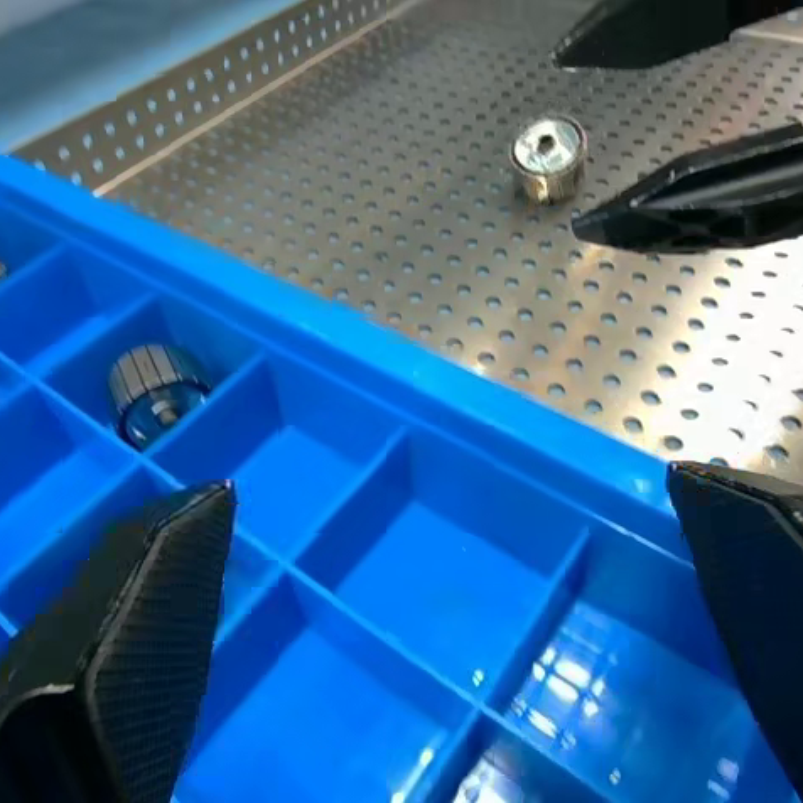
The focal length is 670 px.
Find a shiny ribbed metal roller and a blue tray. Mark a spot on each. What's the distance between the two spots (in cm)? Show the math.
Shiny ribbed metal roller: at (156, 382), depth ≈ 20.6 cm
Blue tray: at (466, 618), depth ≈ 19.1 cm
Difference in the image plane ≈ 11.6 cm
Depth difference = 20.6 − 19.1 = 1.5 cm
Straight-line distance = √(difference in the image plane² + depth difference²) = √(11.6² + 1.5²) = 11.7 cm
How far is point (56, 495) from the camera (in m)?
0.223
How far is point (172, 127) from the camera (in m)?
0.429
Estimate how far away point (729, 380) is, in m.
0.262
